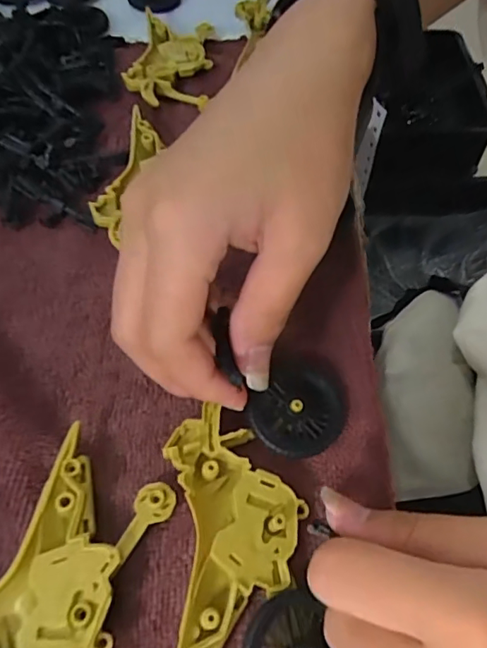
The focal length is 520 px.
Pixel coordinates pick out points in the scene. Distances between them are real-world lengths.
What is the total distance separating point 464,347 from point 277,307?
0.178 meters

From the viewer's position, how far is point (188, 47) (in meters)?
0.342

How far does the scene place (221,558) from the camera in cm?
17.6

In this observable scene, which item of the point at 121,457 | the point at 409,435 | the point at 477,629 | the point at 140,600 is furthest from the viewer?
the point at 409,435

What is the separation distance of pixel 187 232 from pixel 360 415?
4.27 inches

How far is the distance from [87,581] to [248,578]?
53 millimetres

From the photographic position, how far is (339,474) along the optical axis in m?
0.201

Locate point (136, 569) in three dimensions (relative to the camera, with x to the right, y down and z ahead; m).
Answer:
(-0.037, 0.086, 0.183)

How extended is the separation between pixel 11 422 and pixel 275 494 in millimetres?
104

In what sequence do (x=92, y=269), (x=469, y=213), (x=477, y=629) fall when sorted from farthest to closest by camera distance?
(x=469, y=213) → (x=92, y=269) → (x=477, y=629)

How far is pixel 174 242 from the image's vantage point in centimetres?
15.5

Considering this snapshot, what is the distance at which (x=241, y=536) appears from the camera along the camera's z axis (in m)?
0.180

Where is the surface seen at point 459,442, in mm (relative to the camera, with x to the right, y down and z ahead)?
(128, 70, 299)

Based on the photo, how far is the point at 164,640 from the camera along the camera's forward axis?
0.564 ft

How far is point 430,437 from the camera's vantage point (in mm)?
307

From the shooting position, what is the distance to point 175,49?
13.43 inches

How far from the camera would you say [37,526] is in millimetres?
181

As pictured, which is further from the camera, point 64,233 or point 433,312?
point 433,312

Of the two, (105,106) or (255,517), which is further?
(105,106)

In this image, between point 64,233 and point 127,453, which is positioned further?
point 64,233

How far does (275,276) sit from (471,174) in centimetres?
100.3

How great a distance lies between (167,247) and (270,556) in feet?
0.363

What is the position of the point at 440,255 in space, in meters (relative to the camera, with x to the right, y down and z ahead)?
(0.395, -0.137, 1.020)
